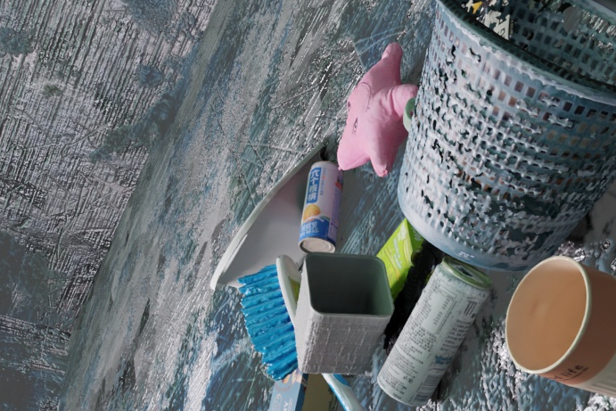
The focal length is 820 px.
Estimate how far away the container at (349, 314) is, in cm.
90.2
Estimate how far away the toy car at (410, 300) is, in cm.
86.8
